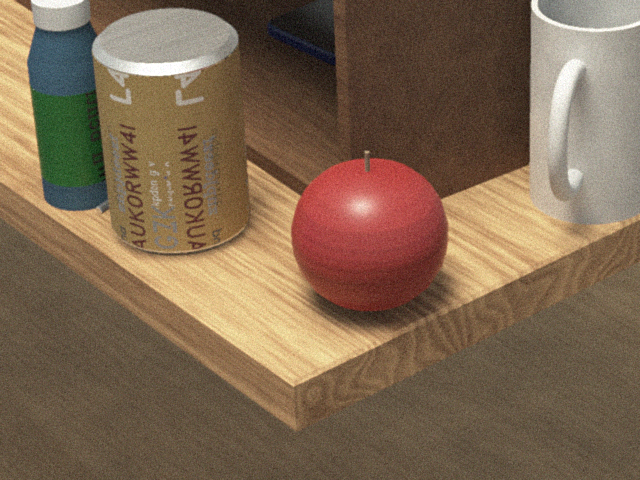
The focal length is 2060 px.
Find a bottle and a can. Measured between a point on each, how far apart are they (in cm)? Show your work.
Bottle: at (66, 105), depth ≈ 108.1 cm
Can: at (172, 130), depth ≈ 102.8 cm
Difference across the image ≈ 6.1 cm
Depth difference = 108.1 − 102.8 = 5.3 cm
Distance = √(difference across the image² + depth difference²) = √(6.1² + 5.3²) = 8.1 cm
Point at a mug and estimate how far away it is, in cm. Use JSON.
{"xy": [585, 109], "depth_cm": 104.5}
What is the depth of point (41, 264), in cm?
226.3
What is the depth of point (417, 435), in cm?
196.2
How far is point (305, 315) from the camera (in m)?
1.015
